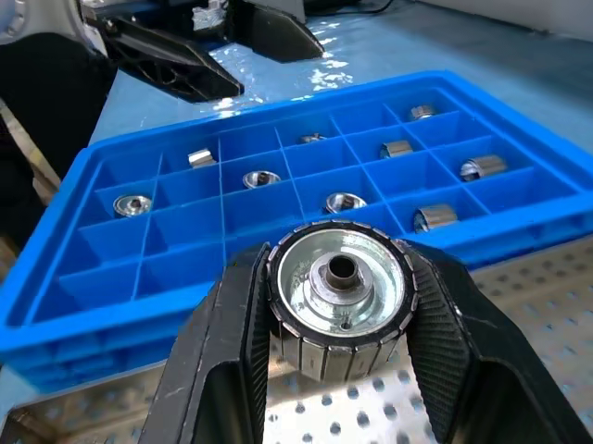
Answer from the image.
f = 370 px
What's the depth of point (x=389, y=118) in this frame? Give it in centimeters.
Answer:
35.1
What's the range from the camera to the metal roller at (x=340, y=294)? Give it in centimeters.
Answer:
8.0
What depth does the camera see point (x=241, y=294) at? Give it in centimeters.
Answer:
7.1
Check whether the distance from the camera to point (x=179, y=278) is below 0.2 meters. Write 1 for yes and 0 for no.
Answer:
0
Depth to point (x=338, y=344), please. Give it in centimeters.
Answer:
7.4
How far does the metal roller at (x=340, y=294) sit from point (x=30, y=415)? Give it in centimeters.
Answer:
18.4
